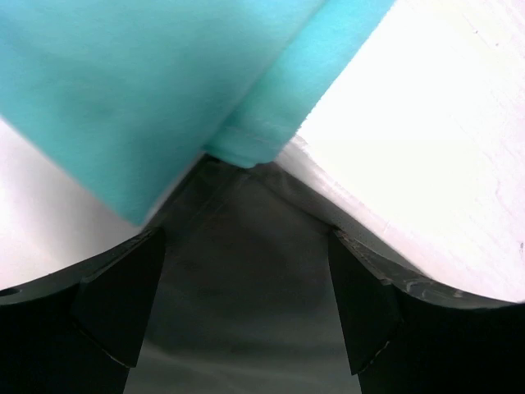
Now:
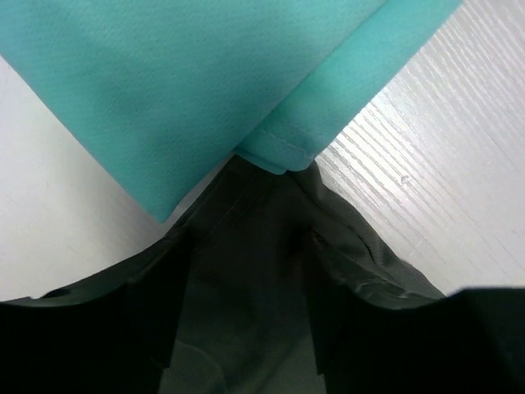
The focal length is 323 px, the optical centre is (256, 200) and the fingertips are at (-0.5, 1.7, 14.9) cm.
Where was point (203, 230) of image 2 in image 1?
[176, 229]
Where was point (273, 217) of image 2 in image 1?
[252, 210]
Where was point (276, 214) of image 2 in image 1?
[254, 207]
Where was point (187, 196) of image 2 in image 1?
[160, 197]
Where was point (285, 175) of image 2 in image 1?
[255, 167]
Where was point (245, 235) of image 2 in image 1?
[226, 231]
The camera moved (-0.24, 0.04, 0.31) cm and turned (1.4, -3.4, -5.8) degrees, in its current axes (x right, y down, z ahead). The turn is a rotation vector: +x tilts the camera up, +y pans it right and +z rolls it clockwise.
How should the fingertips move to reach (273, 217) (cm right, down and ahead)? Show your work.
Match in image 1: (252, 210)
Lens distortion: small
Corrected for the turn = (252, 210) rotated by (-1.4, 3.4, 5.8) degrees = (270, 218)
Parallax in x = 270 - 273 = -3 px, too small to triangulate
Depth by eye ≈ 14.4 cm
Right of the camera = (x - centre x) × depth / focal length = (273 - 256) × 14.4 / 323 = 0.8 cm
Down from the camera = (y - centre y) × depth / focal length = (217 - 200) × 14.4 / 323 = 0.8 cm
From the fingertips = (right, down, depth) - fingertips = (0.8, 0.8, 14.4) - (-0.5, 1.7, 14.9) = (1.3, -0.9, -0.5) cm
Between the fingers? yes
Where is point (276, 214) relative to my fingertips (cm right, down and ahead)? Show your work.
Match in image 1: (254, 207)
Lens distortion: small
Corrected for the turn = (254, 207) rotated by (-1.4, 3.4, 5.8) degrees = (272, 216)
Parallax in x = 272 - 276 = -4 px, too small to triangulate
Depth by eye ≈ 14.4 cm
Right of the camera = (x - centre x) × depth / focal length = (276 - 256) × 14.4 / 323 = 0.9 cm
Down from the camera = (y - centre y) × depth / focal length = (214 - 200) × 14.4 / 323 = 0.6 cm
From the fingertips = (right, down, depth) - fingertips = (0.9, 0.6, 14.4) - (-0.5, 1.7, 14.9) = (1.4, -1.1, -0.5) cm
Between the fingers? maybe
